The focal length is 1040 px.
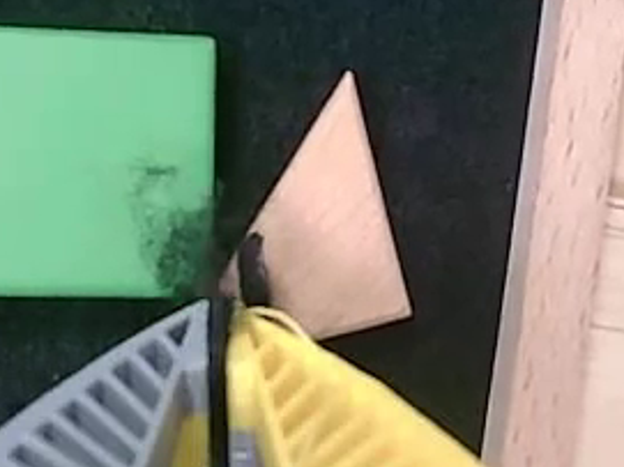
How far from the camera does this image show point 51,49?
0.134m

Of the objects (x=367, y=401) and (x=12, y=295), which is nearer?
(x=367, y=401)

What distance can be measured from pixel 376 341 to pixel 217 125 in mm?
37

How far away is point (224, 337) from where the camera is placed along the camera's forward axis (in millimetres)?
131

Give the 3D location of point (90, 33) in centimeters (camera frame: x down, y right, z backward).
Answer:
(-2.6, -2.9, -13.5)

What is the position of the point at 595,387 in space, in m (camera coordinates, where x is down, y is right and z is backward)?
(0.021, 0.039, -0.148)

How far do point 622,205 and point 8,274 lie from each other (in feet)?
0.278

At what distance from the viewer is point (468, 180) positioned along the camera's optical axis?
15.0cm

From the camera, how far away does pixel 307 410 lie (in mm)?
113

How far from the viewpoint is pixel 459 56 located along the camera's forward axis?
150mm

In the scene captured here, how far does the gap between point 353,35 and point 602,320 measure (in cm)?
5.3

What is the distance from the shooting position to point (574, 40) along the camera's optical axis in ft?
0.480

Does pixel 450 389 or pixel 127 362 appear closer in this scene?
pixel 127 362

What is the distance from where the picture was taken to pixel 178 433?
115mm

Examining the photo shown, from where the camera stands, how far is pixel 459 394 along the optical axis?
0.485ft

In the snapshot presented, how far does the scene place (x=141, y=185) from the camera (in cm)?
13.5

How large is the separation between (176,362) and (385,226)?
0.037 metres

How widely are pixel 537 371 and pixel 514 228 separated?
20mm

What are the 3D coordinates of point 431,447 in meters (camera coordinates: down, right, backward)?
(0.021, 0.012, -0.106)

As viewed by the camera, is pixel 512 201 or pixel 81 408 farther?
pixel 512 201

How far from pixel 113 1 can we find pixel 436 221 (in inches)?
2.17
